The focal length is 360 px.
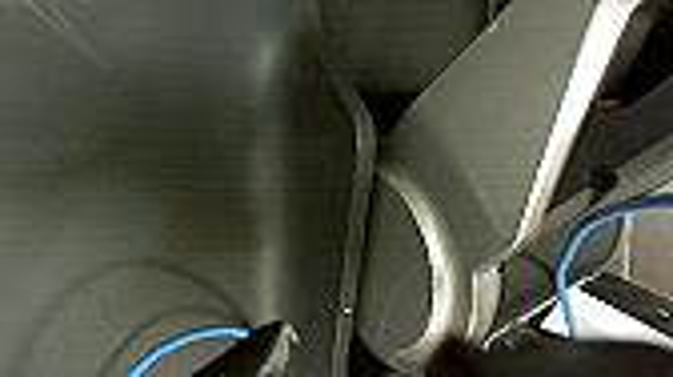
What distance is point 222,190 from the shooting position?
0.573 feet

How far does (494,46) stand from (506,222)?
66 mm

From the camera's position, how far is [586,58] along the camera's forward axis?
11.5 centimetres

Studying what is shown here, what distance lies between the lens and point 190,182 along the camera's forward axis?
0.166 meters

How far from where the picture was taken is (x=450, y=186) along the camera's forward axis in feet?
0.492

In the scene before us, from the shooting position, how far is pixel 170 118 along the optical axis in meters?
0.154

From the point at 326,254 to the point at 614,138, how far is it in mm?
127

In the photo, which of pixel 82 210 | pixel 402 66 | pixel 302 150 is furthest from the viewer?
pixel 402 66

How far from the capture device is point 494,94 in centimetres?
13.4

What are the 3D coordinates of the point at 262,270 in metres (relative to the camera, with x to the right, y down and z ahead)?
(-0.038, 0.039, 0.196)

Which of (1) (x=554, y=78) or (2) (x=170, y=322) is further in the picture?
(2) (x=170, y=322)

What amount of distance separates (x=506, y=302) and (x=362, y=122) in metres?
0.108

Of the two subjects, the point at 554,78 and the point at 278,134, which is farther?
the point at 278,134

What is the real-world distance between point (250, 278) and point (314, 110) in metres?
0.096

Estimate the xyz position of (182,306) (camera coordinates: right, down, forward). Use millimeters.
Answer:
(-74, 54, 178)

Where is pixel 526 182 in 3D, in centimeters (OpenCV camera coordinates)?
(7.0, -0.6, 12.8)

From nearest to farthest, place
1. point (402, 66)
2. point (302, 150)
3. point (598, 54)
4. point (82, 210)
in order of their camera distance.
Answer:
point (598, 54)
point (82, 210)
point (302, 150)
point (402, 66)

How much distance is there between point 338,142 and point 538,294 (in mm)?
130

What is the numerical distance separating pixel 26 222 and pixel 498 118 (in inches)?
7.18

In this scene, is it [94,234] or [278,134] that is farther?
[278,134]

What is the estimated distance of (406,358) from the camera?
180mm

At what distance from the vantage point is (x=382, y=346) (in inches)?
7.56

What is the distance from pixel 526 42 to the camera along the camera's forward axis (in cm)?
12.5
